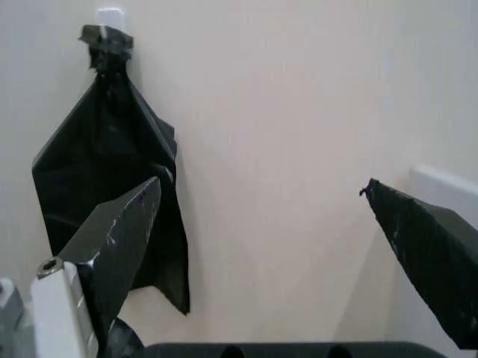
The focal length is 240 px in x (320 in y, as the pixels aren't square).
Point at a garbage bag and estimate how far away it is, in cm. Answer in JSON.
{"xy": [112, 143], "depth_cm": 47.4}
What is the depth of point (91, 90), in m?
0.443
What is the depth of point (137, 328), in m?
0.588
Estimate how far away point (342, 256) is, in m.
0.559
